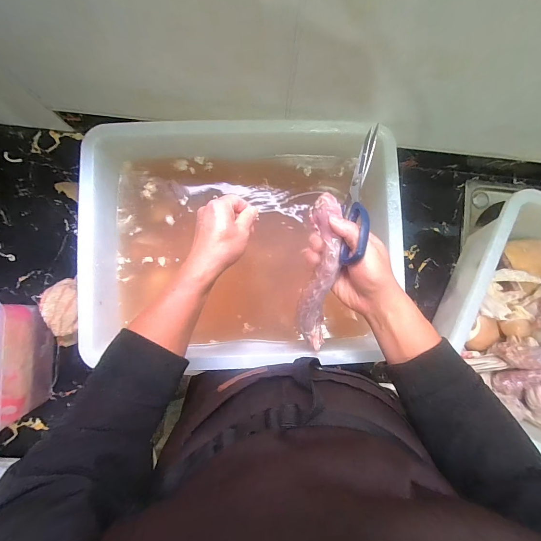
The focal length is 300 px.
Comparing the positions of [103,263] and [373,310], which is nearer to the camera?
[373,310]

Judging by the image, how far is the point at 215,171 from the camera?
0.542m

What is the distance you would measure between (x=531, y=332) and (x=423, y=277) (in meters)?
0.195

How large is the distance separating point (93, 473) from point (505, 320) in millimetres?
624

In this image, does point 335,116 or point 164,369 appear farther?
point 335,116

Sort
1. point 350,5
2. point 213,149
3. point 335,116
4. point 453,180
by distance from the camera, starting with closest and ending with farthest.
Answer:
point 350,5
point 335,116
point 213,149
point 453,180

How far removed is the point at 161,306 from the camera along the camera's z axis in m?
0.336

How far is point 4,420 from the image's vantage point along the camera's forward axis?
0.470m

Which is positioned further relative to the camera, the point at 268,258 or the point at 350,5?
the point at 268,258

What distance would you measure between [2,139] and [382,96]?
0.655 metres

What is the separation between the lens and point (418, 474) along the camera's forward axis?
220 mm

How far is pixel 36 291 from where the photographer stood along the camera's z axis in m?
0.583

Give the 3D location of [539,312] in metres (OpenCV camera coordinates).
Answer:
(0.470, 0.074, 0.508)

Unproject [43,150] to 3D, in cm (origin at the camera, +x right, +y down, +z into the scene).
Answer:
(-43.1, -22.6, 57.2)

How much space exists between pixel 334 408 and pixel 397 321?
4.80 inches

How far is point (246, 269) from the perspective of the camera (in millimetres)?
537

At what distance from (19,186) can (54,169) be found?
0.224 feet

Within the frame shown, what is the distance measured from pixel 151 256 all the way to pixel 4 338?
244mm

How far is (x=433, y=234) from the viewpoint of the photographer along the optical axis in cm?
62.1

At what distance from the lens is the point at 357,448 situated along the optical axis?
230 millimetres

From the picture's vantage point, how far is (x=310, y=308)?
0.404 m

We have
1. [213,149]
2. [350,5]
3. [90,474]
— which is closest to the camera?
[90,474]

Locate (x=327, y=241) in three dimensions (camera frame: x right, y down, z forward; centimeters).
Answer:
(6.8, -3.4, 35.2)
